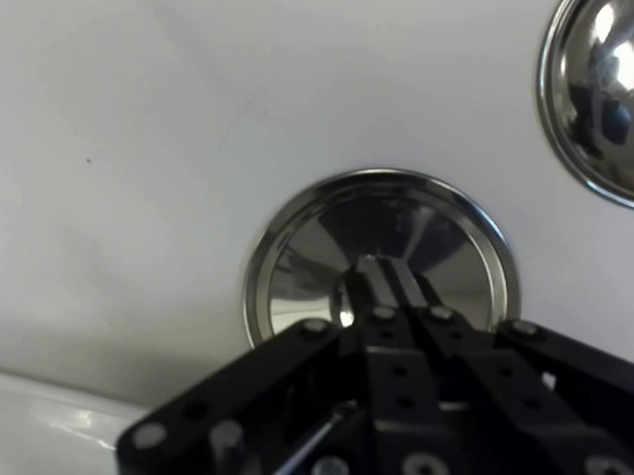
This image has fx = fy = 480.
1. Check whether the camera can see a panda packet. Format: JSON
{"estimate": false}
